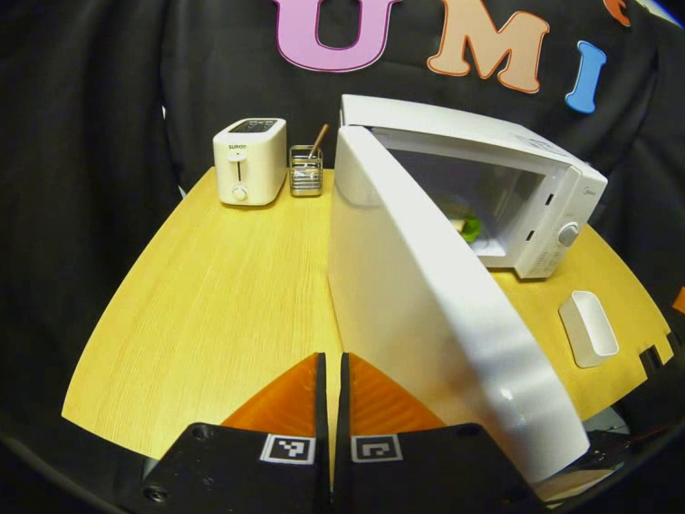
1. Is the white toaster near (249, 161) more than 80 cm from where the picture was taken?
nope
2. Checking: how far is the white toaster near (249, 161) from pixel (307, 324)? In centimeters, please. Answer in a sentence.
The vector from the white toaster near (249, 161) to pixel (307, 324) has a length of 34.1 cm.
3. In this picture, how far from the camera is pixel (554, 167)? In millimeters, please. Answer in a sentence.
The camera is separated from pixel (554, 167) by 298 mm.
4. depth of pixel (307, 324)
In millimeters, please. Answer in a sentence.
Pixel (307, 324) is at a depth of 352 mm.
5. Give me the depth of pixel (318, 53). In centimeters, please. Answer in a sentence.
The z-distance from the camera to pixel (318, 53) is 52.5 cm.
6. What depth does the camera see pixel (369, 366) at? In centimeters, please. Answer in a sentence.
In camera coordinates, pixel (369, 366) has a depth of 12.8 cm.
